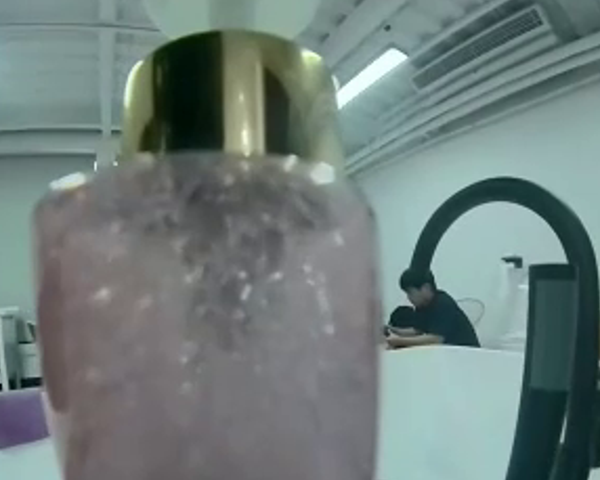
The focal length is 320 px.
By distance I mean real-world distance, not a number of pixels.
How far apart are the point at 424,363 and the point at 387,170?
3.356m

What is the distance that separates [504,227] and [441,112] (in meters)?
1.194

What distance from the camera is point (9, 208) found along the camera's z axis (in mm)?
2671

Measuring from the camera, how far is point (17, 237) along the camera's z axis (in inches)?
104.49

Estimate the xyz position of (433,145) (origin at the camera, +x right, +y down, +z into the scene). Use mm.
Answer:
(1457, -1070, 3518)

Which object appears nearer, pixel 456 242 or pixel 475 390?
pixel 475 390

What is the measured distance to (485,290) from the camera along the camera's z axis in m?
2.867

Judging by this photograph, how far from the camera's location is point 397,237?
3.861 meters

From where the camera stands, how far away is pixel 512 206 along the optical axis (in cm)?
274.0

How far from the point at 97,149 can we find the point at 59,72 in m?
0.992

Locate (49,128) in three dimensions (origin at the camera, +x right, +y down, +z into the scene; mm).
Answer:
(-2638, -1385, 2895)

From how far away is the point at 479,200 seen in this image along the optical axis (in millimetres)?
328

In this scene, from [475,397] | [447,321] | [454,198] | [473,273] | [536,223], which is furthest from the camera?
[473,273]

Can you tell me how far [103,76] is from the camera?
7.706 ft

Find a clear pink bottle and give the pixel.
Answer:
[202,424]

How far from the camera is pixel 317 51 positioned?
2.687 metres

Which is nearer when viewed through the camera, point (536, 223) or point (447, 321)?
point (447, 321)

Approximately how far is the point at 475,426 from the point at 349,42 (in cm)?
259.3
